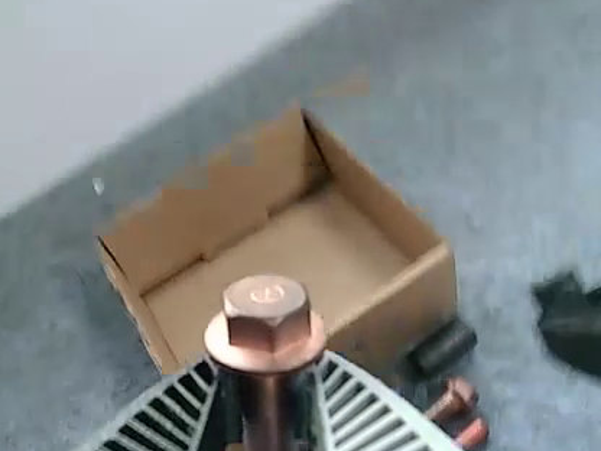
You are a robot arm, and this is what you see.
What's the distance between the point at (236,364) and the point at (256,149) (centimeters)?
roughly 30.9 cm
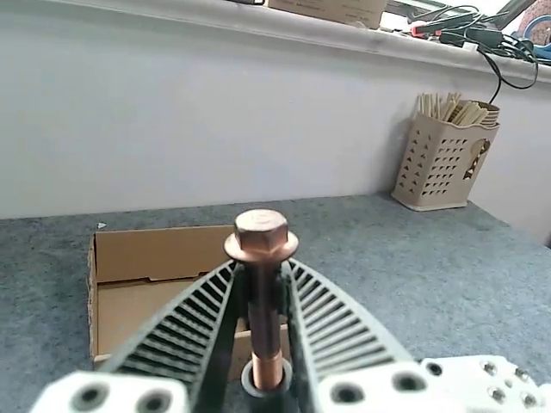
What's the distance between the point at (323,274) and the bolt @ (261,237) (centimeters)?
roughly 36.5 cm
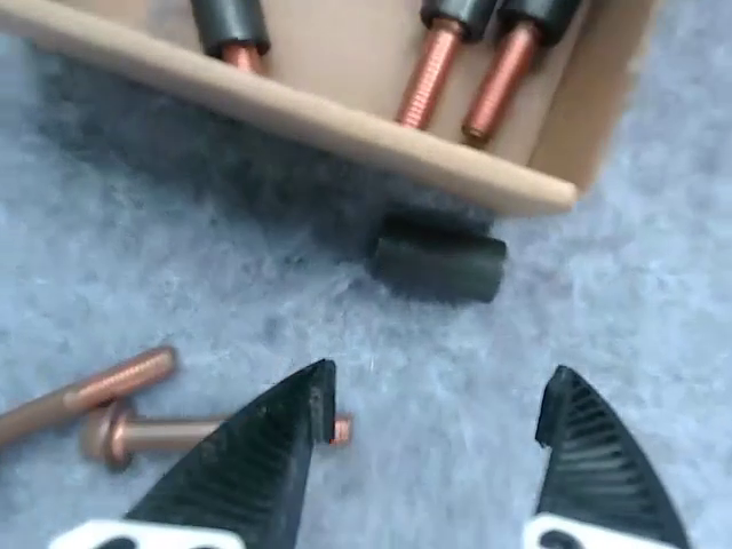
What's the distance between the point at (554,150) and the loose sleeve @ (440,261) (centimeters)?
roughly 3.9 cm
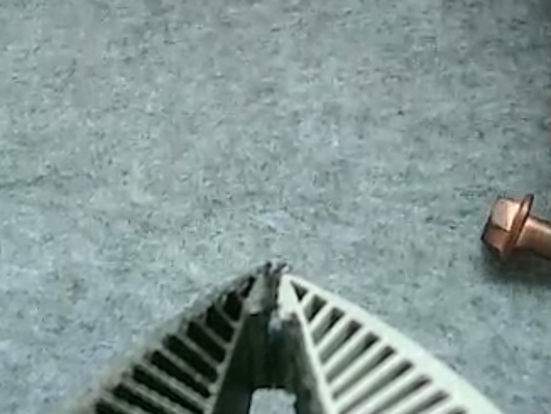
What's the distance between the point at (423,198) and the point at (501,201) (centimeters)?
roughly 2.7 cm
